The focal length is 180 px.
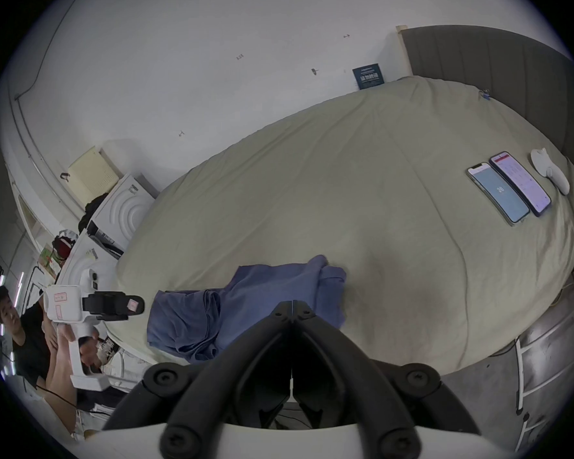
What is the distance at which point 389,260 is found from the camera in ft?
0.740

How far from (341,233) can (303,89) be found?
3.383 feet

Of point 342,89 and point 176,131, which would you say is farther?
point 176,131

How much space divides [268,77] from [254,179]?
0.796 metres

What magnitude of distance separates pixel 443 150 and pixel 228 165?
790 millimetres

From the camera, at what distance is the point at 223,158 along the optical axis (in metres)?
0.915

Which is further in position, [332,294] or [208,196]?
[208,196]

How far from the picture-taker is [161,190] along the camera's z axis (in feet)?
4.773

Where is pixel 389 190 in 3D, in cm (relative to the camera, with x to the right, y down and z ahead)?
(18.5, -7.0, 29.2)

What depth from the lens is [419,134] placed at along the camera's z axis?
1.092ft

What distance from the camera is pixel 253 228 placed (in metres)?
0.398

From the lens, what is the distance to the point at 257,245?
359mm

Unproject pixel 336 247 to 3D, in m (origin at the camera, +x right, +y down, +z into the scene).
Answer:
(0.076, 0.029, 0.278)

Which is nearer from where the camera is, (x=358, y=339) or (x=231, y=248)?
(x=358, y=339)

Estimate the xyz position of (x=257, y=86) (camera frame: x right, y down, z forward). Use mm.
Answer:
(-183, -854, 875)

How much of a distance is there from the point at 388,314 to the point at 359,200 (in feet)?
0.658

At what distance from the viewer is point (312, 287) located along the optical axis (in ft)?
0.770

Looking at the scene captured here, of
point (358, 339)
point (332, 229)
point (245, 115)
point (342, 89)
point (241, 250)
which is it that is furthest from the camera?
point (245, 115)

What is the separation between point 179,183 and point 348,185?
3.808 feet

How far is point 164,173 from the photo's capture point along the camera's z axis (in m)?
1.324

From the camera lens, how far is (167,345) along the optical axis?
0.240 m

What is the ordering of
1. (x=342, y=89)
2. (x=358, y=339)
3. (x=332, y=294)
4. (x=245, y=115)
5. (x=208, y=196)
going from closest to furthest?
(x=358, y=339) → (x=332, y=294) → (x=208, y=196) → (x=342, y=89) → (x=245, y=115)

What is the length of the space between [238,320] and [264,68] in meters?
1.198
